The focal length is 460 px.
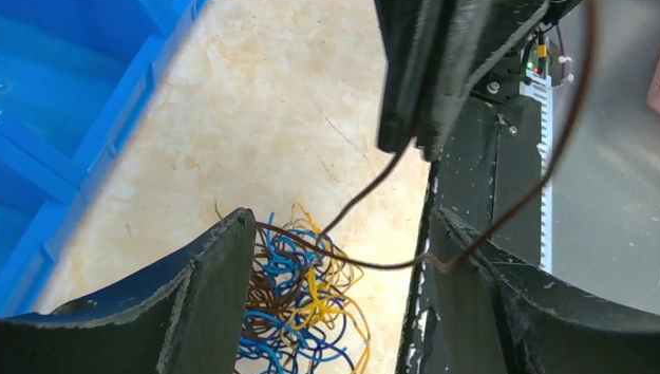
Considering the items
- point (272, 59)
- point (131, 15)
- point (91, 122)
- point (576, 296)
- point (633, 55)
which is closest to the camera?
point (576, 296)

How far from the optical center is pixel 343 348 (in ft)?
1.180

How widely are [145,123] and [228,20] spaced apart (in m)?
0.143

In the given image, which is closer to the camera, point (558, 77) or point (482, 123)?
point (482, 123)

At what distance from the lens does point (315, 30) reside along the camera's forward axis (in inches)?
18.88

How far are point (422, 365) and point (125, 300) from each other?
334 millimetres

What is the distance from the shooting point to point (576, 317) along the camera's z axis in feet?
0.213

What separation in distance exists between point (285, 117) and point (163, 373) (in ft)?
1.196

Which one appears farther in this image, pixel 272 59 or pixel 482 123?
pixel 482 123

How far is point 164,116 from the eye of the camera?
0.396m

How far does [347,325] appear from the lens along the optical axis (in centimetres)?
36.7

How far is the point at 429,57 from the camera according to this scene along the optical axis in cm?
8.5

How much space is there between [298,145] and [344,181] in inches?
2.12

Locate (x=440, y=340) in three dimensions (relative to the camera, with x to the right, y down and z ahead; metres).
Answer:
(0.091, 0.126, 0.380)

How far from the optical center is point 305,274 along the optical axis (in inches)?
14.34

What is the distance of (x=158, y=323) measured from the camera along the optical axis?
74mm

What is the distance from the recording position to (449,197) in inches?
17.19

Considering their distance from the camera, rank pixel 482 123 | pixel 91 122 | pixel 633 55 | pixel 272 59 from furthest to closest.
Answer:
pixel 633 55, pixel 482 123, pixel 272 59, pixel 91 122

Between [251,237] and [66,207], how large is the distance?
214mm

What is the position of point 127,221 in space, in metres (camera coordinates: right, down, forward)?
(-0.156, 0.026, 0.355)

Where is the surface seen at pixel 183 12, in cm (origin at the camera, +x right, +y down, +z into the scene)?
(-12.5, -14.9, 38.2)

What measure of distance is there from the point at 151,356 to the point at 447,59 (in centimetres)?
7.0

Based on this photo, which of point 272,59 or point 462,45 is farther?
point 272,59
